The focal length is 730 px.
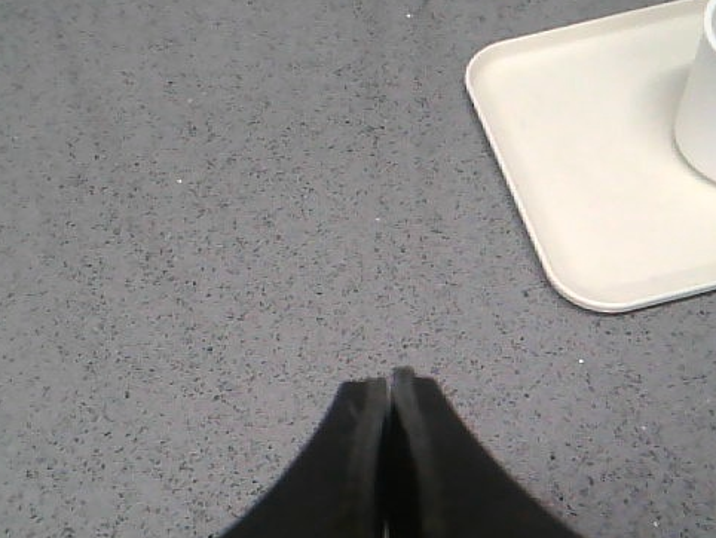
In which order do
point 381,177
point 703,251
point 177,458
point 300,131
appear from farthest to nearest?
point 300,131
point 381,177
point 703,251
point 177,458

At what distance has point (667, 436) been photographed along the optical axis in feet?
1.14

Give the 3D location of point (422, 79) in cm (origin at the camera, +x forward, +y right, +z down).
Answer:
(50.7, 4.5, -13.3)

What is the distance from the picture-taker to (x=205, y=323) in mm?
417

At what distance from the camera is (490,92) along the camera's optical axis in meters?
0.49

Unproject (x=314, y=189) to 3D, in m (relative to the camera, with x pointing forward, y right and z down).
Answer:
(0.462, -0.028, -0.050)

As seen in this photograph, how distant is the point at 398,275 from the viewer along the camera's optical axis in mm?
419

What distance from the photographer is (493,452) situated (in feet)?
1.17

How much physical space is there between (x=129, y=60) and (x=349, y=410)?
0.51m

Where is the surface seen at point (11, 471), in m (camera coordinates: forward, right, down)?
(0.383, -0.176, 0.103)

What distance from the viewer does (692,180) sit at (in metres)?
0.43

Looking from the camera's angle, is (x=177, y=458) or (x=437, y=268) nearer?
(x=177, y=458)

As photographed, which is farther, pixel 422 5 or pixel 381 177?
pixel 422 5

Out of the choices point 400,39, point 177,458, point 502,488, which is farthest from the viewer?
point 400,39

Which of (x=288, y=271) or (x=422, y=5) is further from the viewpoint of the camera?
(x=422, y=5)

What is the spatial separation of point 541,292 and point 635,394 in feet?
0.24

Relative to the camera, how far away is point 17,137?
52.2 cm

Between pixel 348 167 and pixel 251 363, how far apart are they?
14.6 cm

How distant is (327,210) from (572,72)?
19.5cm

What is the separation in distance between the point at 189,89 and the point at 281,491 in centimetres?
48.4

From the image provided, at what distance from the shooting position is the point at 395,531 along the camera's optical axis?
106mm

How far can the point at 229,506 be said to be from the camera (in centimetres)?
35.8

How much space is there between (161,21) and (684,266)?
425mm
